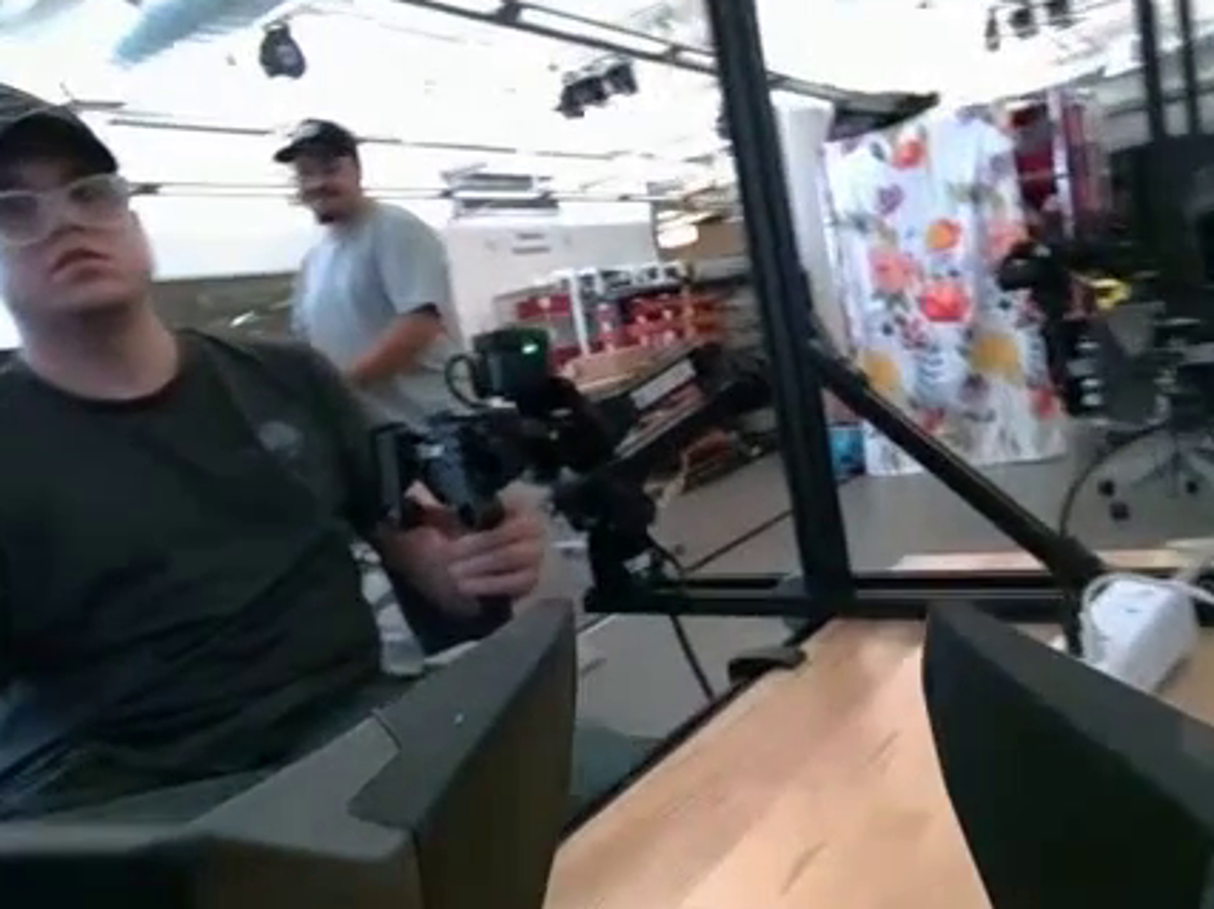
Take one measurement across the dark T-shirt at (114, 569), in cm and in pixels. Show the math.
True span: about 37.2 cm
Opposite edges: (83, 399), (154, 789)
Apparent span = sqrt((154 - 83)^2 + (789 - 399)^2) = 396 px
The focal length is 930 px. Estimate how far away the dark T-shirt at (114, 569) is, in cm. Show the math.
Depth = focal length * true span / apparent span = 930 * 37.2 / 396 = 87.4 cm
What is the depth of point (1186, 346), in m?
0.48
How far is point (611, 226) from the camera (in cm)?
496.7
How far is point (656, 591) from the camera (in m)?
0.93
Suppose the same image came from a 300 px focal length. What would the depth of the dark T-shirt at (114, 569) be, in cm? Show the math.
Depth = focal length * true span / apparent span = 300 * 37.2 / 396 = 28.2 cm
